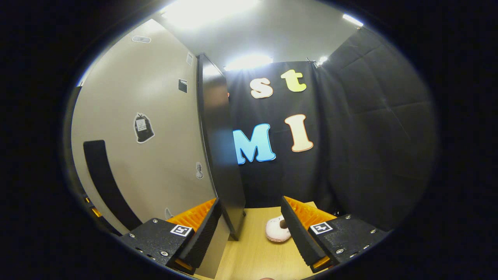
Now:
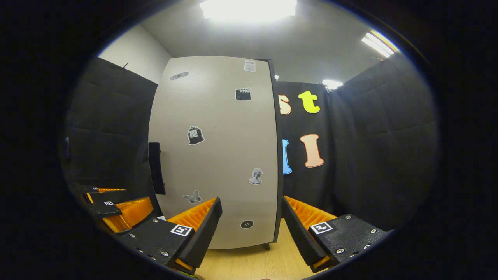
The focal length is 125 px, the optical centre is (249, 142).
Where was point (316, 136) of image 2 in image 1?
[303, 116]
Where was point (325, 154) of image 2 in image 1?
[314, 136]
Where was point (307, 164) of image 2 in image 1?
[294, 148]
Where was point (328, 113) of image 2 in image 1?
[317, 90]
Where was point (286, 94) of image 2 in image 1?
[268, 76]
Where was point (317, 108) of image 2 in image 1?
[303, 86]
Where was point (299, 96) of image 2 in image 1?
[282, 76]
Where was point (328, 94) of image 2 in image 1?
[316, 70]
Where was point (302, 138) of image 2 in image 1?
[286, 120]
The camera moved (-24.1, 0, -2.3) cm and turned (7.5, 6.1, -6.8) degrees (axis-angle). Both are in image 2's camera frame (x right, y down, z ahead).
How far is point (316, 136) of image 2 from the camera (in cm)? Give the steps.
Match in image 1: (303, 116)
Lens distortion: too large to triangulate
Depth by eye ≈ 97.2 cm
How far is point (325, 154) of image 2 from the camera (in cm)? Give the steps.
Match in image 1: (314, 136)
Lens distortion: too large to triangulate
Depth by eye ≈ 91.4 cm
